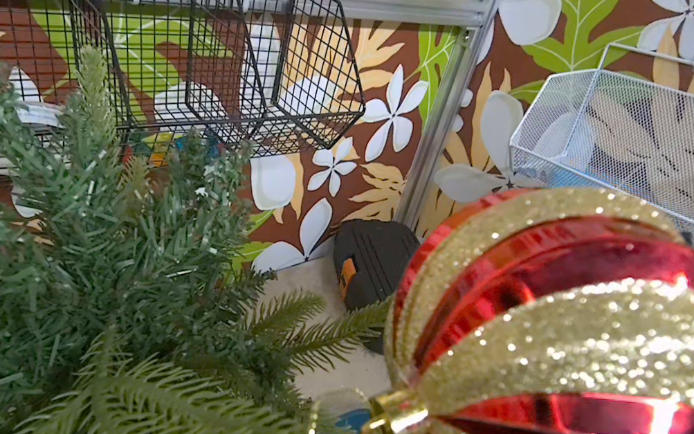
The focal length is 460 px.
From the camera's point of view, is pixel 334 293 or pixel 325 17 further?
pixel 334 293

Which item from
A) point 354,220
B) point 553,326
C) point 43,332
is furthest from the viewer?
point 354,220

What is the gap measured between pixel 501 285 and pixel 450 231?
20 mm

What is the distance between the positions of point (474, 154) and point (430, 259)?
0.76 m

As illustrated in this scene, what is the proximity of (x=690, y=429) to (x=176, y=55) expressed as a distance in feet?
1.69

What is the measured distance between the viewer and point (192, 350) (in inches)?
6.88

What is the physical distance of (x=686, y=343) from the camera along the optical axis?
0.08 meters

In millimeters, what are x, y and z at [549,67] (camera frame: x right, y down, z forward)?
(282, -194, 718)

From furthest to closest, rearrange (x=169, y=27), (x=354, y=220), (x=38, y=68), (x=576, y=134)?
(x=354, y=220)
(x=576, y=134)
(x=169, y=27)
(x=38, y=68)

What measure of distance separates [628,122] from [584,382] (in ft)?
2.17

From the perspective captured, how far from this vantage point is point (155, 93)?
1.631ft

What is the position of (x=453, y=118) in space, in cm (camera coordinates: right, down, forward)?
(17.8, -15.5, 84.7)

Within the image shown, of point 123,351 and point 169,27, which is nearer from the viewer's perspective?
point 123,351

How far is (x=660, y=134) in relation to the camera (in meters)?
0.62

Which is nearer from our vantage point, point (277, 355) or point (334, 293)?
point (277, 355)

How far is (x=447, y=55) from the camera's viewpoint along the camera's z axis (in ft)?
2.60

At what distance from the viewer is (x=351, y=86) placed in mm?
683

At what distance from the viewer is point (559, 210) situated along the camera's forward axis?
0.330 ft

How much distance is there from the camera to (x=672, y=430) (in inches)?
3.22

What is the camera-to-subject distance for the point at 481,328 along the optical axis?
0.09 m

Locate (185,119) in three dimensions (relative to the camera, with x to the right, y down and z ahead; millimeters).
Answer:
(-188, -103, 530)

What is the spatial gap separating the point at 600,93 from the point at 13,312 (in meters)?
0.71

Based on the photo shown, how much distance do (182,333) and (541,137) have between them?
0.58 metres
